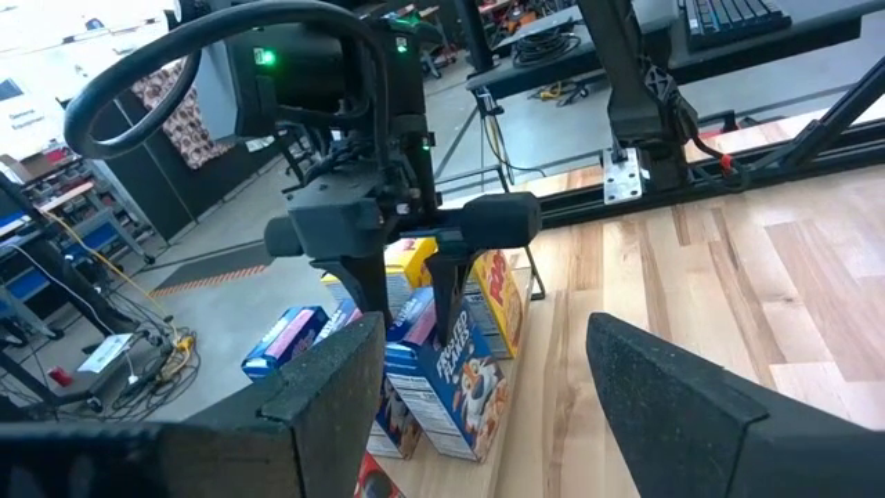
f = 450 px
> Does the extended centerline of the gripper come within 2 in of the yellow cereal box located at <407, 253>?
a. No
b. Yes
a
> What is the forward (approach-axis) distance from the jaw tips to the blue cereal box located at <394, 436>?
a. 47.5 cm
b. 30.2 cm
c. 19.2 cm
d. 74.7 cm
c
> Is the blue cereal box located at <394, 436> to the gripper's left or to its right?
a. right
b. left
b
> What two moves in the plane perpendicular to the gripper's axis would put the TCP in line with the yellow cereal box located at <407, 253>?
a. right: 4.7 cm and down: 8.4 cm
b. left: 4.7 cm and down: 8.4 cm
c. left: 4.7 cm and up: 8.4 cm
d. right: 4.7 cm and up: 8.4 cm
b
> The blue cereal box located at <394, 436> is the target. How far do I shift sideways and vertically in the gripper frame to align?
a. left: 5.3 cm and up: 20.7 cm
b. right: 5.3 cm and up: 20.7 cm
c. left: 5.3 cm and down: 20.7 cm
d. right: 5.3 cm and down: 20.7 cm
c
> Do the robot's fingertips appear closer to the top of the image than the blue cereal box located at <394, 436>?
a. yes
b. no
a
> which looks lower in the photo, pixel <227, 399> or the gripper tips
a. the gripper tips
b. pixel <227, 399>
b
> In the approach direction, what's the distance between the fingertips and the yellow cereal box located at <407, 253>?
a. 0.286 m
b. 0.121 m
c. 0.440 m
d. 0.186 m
a
